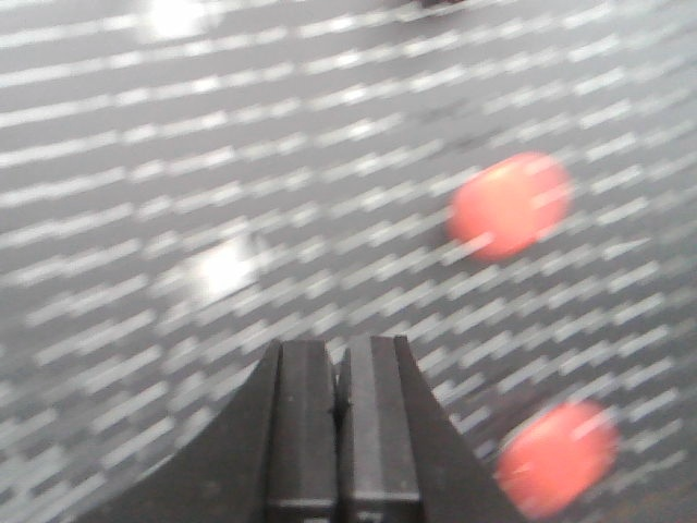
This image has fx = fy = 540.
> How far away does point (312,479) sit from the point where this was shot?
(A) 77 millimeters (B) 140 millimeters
A
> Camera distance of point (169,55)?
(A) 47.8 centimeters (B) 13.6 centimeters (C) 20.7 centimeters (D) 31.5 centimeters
C
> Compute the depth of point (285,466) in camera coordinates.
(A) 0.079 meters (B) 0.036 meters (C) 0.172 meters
A
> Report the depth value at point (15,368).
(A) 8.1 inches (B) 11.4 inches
A
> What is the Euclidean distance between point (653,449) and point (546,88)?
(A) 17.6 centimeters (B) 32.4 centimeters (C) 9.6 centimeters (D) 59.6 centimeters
A
